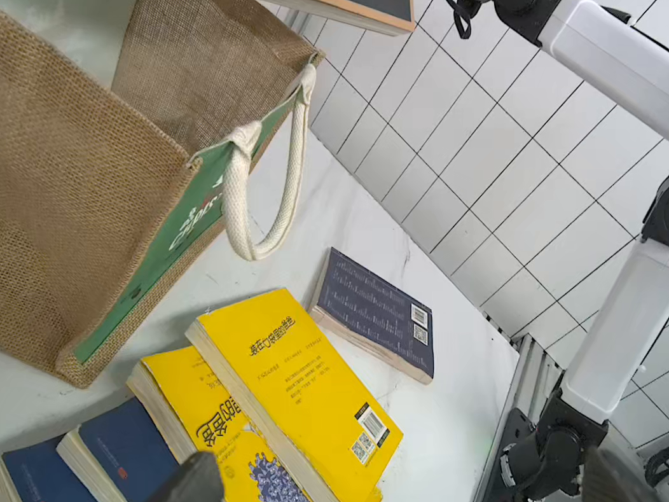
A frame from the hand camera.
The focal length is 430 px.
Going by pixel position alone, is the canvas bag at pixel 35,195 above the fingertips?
Yes.

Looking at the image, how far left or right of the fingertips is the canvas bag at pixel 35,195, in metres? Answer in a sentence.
Centering the tool tip on the canvas bag at pixel 35,195 calls for a sideways translation of 0.202 m left.

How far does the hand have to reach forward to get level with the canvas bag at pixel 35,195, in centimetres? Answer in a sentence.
Ignoring sideways offset, the canvas bag at pixel 35,195 is ahead of the fingertips along the approach axis by 16.1 cm.

